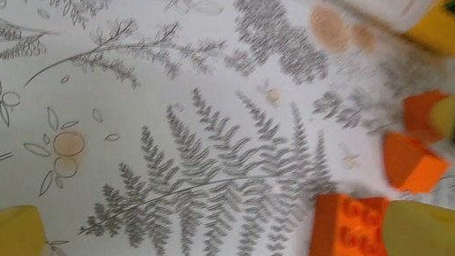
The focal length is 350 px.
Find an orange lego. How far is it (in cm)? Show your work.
Location: (347, 227)
Endpoints: (311, 239), (379, 249)
Span in the image = sqrt((379 - 311)^2 + (249 - 239)^2) = 69 px
Actual span: about 3.9 cm
Distance = focal length * actual span / span in the image = 350 * 3.9 / 69 = 19.8 cm
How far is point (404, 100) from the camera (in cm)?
29.4
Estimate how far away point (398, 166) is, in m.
0.244
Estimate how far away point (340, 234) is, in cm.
18.8
